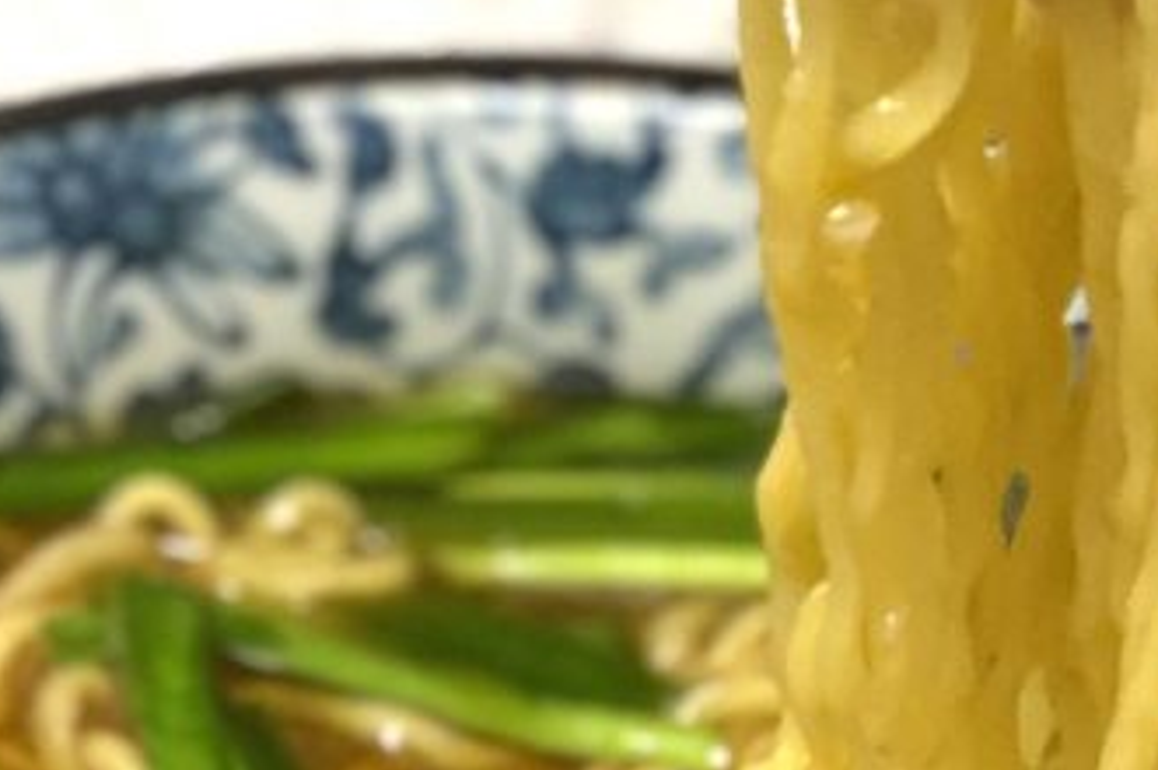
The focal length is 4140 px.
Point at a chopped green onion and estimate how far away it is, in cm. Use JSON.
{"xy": [456, 694], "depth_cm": 35.7}
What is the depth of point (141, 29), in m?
0.420
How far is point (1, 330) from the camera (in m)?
0.364
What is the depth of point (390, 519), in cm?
37.2
